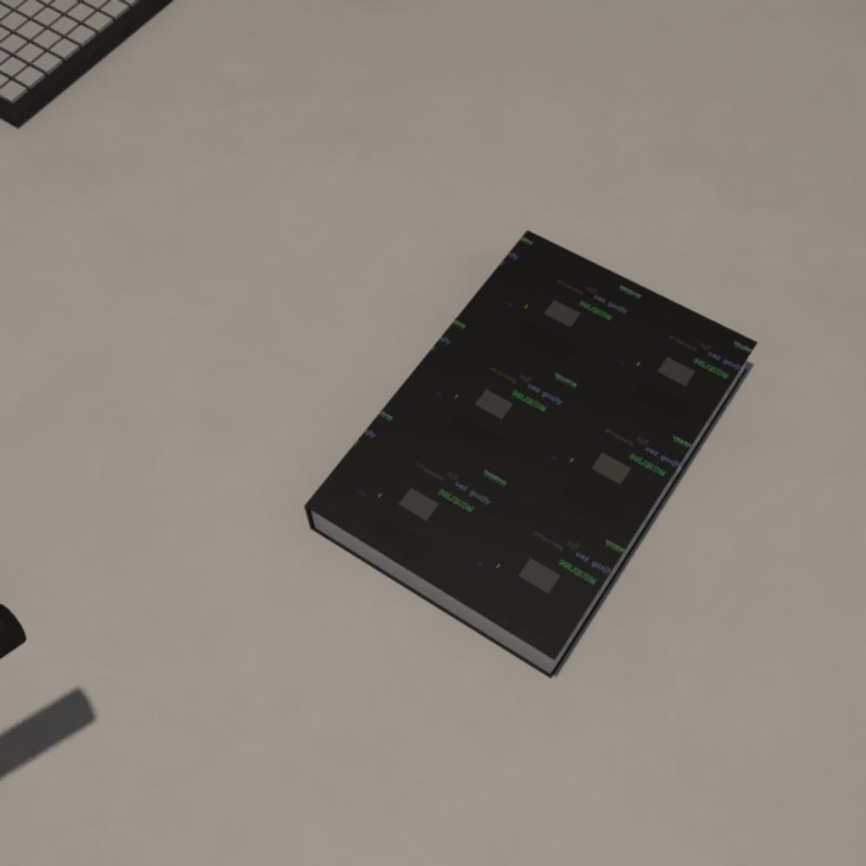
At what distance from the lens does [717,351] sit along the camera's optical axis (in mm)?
707

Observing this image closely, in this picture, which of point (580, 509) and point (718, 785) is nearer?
point (718, 785)

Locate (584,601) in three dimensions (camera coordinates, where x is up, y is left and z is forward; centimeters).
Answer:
(-9.4, -8.4, 62.4)

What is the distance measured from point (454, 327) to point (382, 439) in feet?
0.307

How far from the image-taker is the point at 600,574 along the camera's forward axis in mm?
632

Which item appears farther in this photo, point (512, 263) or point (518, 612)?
point (512, 263)

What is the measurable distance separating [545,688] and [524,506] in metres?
0.104

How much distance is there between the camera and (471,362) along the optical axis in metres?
0.707

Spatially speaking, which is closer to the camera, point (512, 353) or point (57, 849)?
point (57, 849)

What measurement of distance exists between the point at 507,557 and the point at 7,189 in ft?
1.570

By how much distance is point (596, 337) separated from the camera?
71.5 cm

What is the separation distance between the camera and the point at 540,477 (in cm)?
66.4

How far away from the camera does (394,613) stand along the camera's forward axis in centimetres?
65.7

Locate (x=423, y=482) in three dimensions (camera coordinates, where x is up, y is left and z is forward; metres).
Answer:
(-0.029, 0.005, 0.664)

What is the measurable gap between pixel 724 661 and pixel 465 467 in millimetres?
185

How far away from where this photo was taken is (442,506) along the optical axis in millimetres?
656

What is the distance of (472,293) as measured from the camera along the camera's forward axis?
2.541 ft
